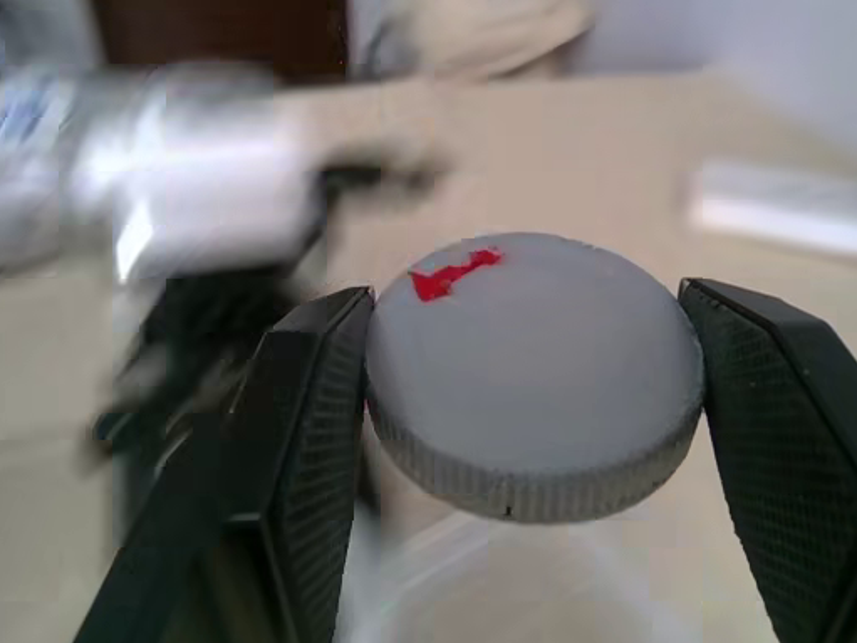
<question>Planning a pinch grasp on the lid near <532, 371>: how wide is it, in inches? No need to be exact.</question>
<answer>2 in</answer>
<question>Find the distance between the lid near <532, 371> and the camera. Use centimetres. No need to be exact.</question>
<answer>9 cm</answer>
